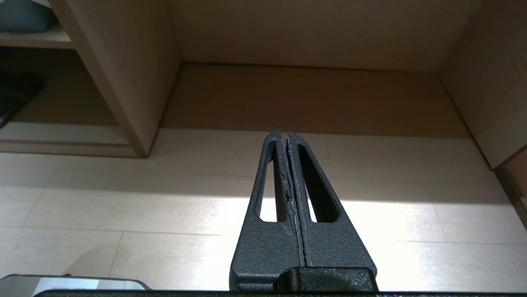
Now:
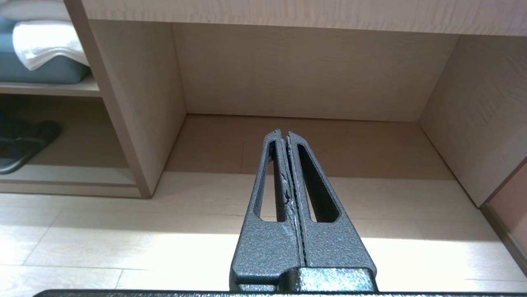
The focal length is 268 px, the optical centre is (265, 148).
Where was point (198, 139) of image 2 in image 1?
[195, 91]
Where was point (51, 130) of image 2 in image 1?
[32, 83]
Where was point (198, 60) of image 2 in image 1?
out of view
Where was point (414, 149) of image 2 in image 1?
[430, 104]
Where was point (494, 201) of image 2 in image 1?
[511, 165]
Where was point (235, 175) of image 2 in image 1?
[236, 132]
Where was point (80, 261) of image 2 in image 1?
[80, 223]
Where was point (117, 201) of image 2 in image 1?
[112, 161]
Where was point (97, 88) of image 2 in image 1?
[68, 38]
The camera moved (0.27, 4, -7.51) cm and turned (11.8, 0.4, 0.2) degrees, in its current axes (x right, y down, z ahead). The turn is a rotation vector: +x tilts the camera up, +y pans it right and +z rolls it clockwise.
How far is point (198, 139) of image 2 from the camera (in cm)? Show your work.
In image 1: (195, 91)
Lens distortion: small
Without the rotation = (195, 91) rotated by (-11.8, -0.4, -0.2) degrees = (194, 147)
Parallax in y = 147 − 139 = 8 px, too small to triangulate
Depth ≈ 118.6 cm
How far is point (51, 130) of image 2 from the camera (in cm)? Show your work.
In image 1: (32, 83)
Lens distortion: small
Without the rotation = (32, 83) rotated by (-11.8, -0.4, -0.2) degrees = (35, 140)
Parallax in x = 35 − 51 = -16 px
Pixels from centre = 35 − 265 = -230 px
Depth = (focal length × move right − pixels from centre × move ahead) ÷ parallax = (268 × 0.27 − (-230) × (-7.51)) ÷ (-16) = (72.36 − 1727.3) ÷ (-16) = -1654.94 ÷ (-16) = 103.4 cm
